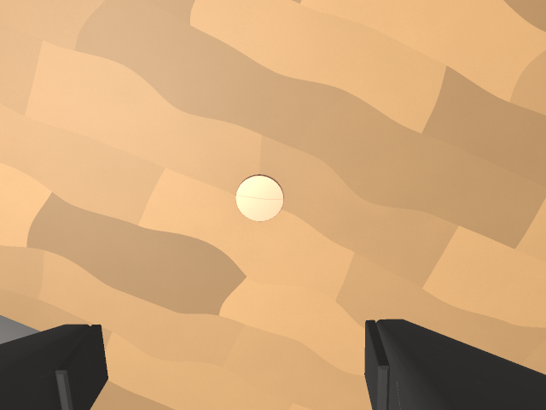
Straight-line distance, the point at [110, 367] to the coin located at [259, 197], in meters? 0.11 meters
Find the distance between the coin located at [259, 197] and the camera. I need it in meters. 0.20 meters
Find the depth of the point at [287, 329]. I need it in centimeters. 22 centimeters
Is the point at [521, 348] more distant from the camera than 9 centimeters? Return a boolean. true
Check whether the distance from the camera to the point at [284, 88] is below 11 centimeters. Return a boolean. false
